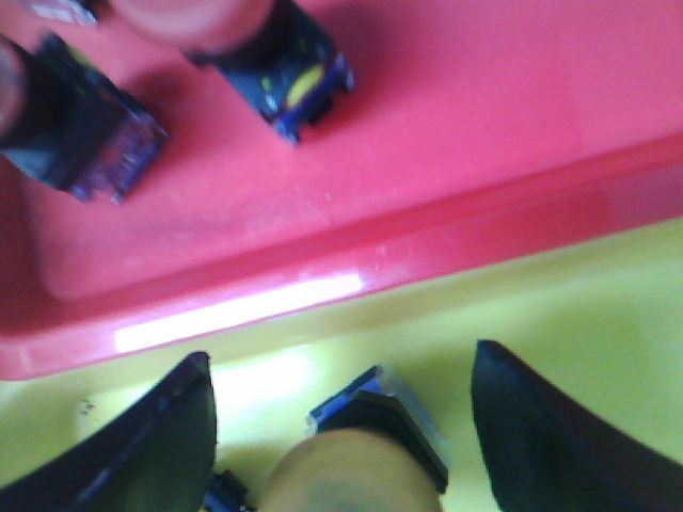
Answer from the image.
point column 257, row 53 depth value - 5 in
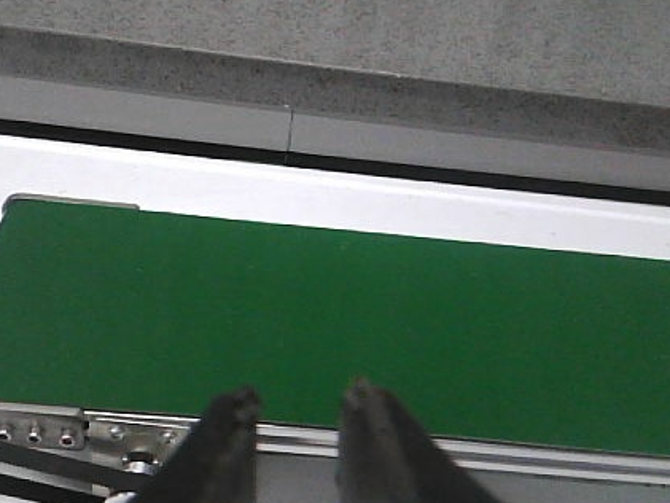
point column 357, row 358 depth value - 16 in
